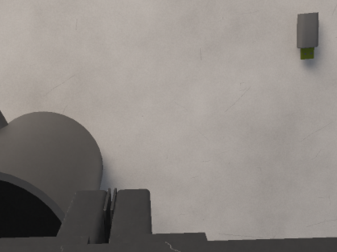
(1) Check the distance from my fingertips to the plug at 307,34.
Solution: 17.9 cm
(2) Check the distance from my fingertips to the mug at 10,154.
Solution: 6.3 cm
